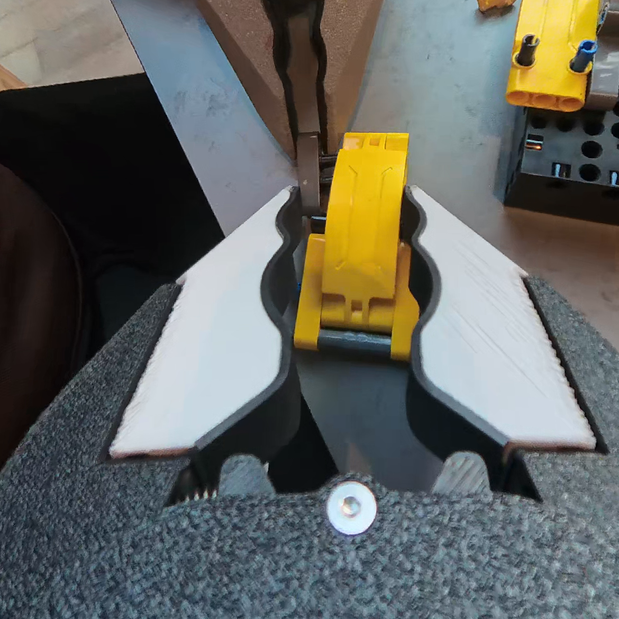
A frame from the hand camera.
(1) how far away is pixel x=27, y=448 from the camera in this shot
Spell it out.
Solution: Seventy-one millimetres
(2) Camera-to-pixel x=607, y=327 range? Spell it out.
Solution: One hundred twenty-eight millimetres
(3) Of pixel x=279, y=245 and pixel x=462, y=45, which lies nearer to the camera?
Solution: Pixel x=279, y=245
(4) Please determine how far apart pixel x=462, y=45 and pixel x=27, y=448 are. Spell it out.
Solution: One hundred eighty-eight millimetres
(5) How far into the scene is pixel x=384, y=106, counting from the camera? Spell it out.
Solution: One hundred sixty millimetres
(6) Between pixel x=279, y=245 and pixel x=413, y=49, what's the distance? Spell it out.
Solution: One hundred twenty-three millimetres
